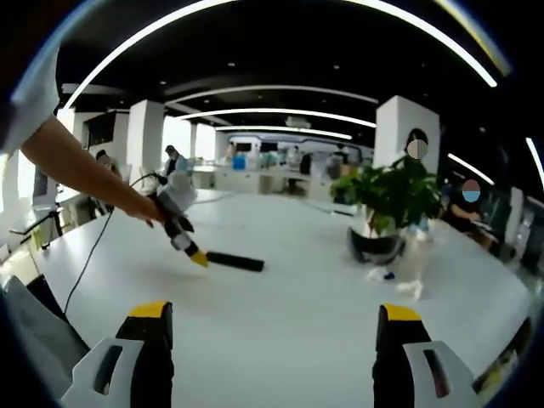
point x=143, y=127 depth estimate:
288 centimetres
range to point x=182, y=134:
474 centimetres
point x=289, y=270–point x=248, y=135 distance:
568 centimetres
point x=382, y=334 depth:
7 centimetres
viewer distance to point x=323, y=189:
268 centimetres
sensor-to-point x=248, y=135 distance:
527 centimetres
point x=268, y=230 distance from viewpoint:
63 centimetres
